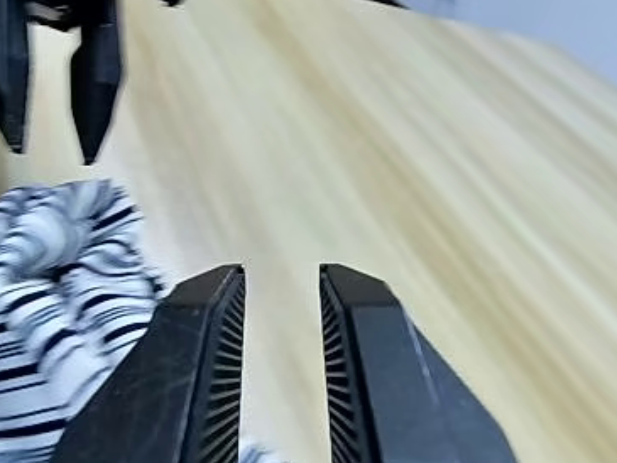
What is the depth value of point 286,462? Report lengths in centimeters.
20.4

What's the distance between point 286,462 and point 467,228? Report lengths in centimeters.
24.7

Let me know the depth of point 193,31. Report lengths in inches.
19.7

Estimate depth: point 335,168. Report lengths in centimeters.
39.9

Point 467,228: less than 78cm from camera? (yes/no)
yes

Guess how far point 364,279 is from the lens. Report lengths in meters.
0.086

